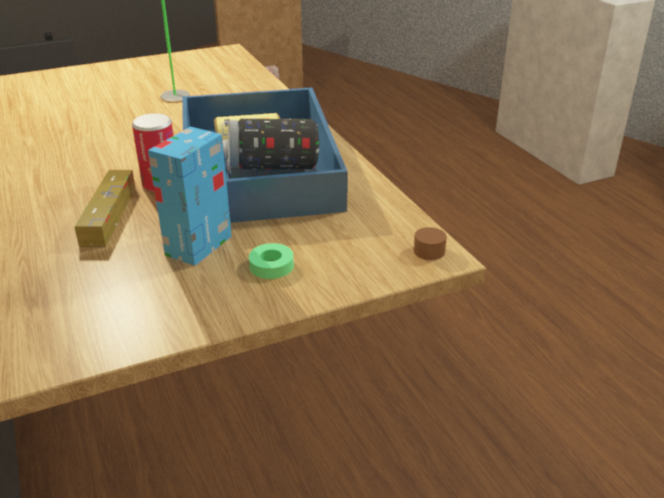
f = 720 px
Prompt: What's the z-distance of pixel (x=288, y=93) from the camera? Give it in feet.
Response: It's 4.8 ft away.

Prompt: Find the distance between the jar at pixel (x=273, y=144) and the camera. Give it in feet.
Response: It's about 3.8 ft away.

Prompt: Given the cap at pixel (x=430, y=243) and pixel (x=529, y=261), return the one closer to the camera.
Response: The cap at pixel (x=430, y=243) is nearer the lens.

